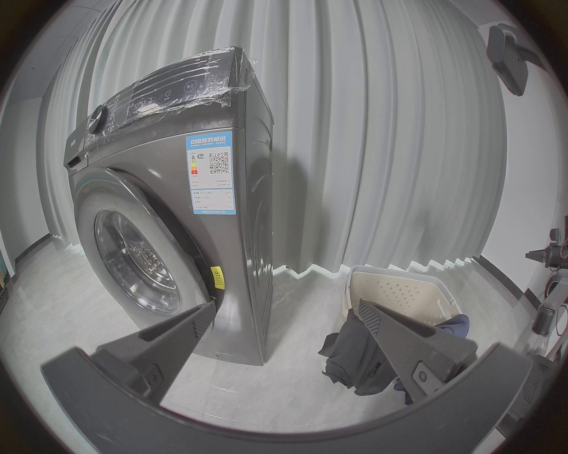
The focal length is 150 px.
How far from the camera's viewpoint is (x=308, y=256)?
36.52 inches

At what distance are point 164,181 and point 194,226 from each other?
0.272 feet

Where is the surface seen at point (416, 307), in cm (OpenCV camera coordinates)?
(54.6, 33.2, 46.2)

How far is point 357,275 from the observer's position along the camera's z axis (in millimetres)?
516

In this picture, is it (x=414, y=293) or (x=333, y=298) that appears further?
(x=333, y=298)

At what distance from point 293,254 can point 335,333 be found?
1.828ft

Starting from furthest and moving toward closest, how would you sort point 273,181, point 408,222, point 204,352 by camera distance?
point 408,222, point 273,181, point 204,352

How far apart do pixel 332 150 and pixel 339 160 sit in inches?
2.61

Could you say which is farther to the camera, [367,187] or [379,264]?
[379,264]

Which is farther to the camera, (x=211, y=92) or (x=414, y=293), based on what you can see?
(x=414, y=293)

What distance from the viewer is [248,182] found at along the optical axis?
0.761 ft

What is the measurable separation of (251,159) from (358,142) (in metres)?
0.639

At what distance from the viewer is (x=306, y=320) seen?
26.26 inches

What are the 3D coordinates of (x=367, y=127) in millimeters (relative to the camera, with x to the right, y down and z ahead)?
(445, -524, 664)

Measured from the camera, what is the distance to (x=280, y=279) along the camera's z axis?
0.933 metres

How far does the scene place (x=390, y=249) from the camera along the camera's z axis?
884mm

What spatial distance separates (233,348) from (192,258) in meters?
0.360

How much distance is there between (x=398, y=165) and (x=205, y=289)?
103.6 centimetres

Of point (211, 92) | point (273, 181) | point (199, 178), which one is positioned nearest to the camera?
point (211, 92)

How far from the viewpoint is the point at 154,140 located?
0.164 m

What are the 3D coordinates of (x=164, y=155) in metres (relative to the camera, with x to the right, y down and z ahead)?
(-0.171, -0.103, 0.174)

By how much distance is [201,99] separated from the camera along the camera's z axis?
0.138 meters

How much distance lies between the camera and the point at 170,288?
1.262 ft
